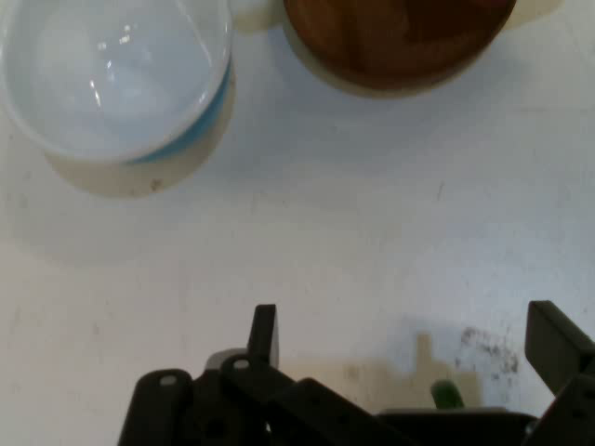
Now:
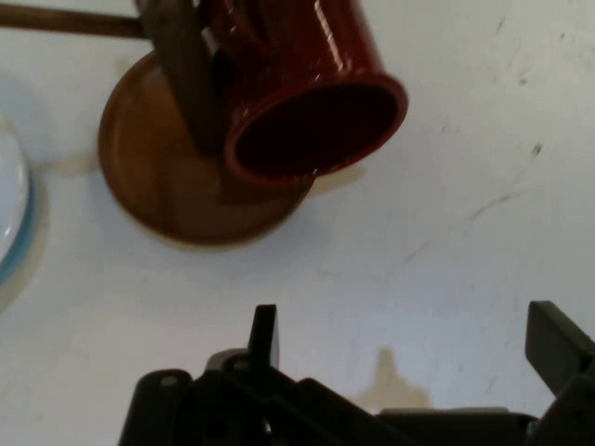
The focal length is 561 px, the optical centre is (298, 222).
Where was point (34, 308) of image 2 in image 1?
[230, 157]
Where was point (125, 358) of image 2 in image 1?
[320, 199]
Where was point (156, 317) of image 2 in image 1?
[348, 160]
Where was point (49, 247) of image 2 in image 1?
[238, 99]
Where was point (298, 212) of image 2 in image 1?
[493, 48]
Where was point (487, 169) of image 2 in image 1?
out of view
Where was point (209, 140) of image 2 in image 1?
out of view
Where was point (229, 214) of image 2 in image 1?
[419, 52]
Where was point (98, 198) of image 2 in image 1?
[281, 49]
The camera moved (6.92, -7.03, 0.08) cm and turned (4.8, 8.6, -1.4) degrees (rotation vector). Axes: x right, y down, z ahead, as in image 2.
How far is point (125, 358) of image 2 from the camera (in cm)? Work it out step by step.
In image 1: (320, 199)
Lens distortion: small
With the camera's turn undone = (320, 199) rotated by (-4.8, -8.6, 1.4) degrees = (235, 246)
Disparity in y = 246 - 358 = -112 px
Pixels from centre = 246 - 222 = 24 px
Depth = (focal length * move down - pixels from centre * move ahead) / disparity = (561 * (-7.03) - 24 * 0.08) / (-112) = (-3943.83 - 1.92) / (-112) = -3945.75 / (-112) = 35.2 cm
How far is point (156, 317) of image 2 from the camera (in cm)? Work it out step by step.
In image 1: (348, 160)
Lens distortion: small
With the camera's turn undone = (348, 160) rotated by (-4.8, -8.6, 1.4) degrees = (264, 208)
Disparity in y = 208 - 317 = -109 px
Pixels from centre = 208 - 222 = -14 px
Depth = (focal length * move down - pixels from centre * move ahead) / disparity = (561 * (-7.03) - (-14) * 0.08) / (-109) = (-3943.83 - (-1.12)) / (-109) = -3942.71 / (-109) = 36.2 cm
